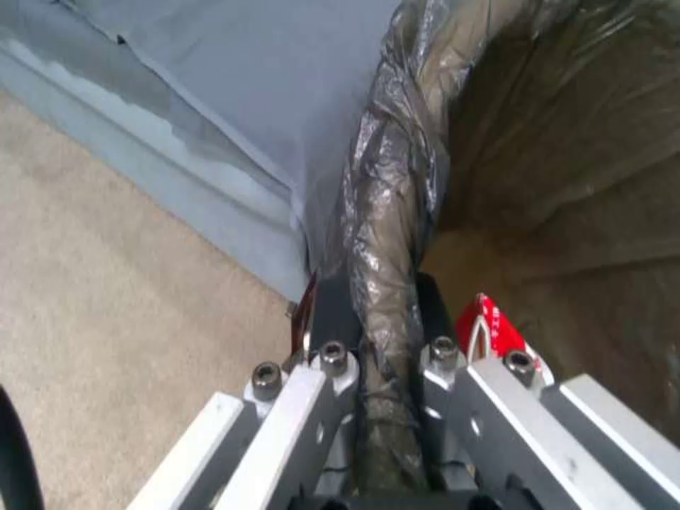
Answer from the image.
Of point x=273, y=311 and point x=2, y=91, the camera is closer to point x=273, y=311.
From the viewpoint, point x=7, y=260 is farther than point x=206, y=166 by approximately 18.8 centimeters.
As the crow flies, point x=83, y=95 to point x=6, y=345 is 34.6 centimeters.
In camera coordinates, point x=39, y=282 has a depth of 63.9 centimeters.
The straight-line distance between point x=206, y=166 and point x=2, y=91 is 97.1 centimeters.
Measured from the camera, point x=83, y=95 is 59.8 centimeters away.
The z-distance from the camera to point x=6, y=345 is 57.9 centimeters.
